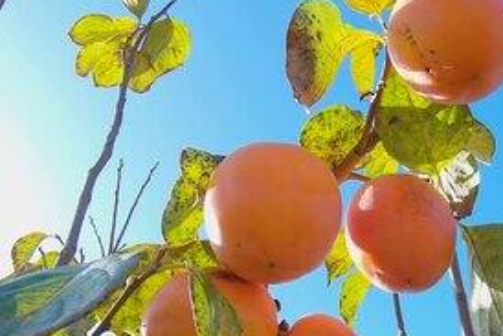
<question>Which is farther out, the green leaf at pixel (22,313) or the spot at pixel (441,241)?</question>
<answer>The spot at pixel (441,241).</answer>
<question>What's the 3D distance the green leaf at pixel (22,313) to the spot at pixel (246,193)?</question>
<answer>155 mm.</answer>
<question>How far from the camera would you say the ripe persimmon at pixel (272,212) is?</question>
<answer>658 mm.</answer>
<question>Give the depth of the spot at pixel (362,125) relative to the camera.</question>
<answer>752 mm.</answer>
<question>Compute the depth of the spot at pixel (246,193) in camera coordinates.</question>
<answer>664 mm.</answer>
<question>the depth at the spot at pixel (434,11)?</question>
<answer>690 mm.</answer>
